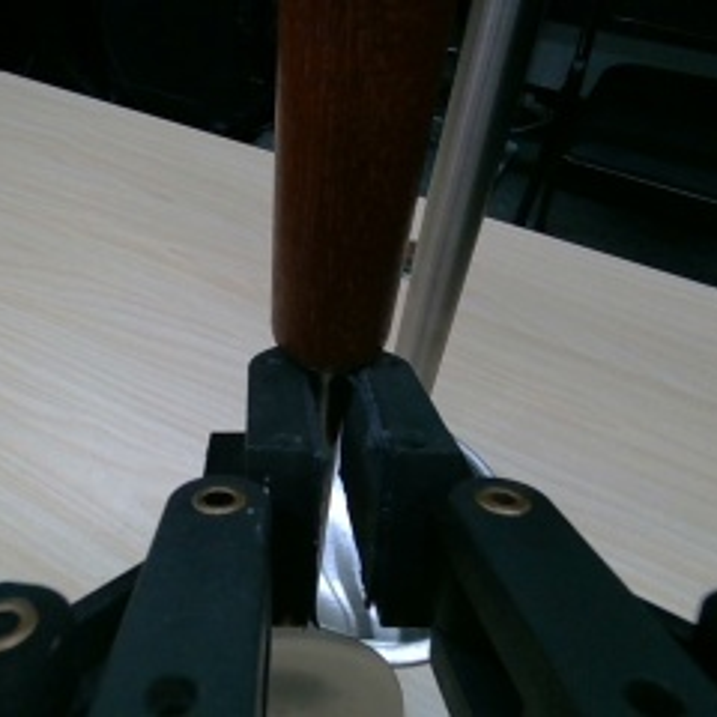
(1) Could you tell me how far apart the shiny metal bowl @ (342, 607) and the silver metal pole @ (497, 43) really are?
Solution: About 24.3 centimeters.
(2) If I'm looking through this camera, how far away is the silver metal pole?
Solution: About 16.9 centimeters.
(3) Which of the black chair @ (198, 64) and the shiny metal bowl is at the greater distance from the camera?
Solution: The black chair.
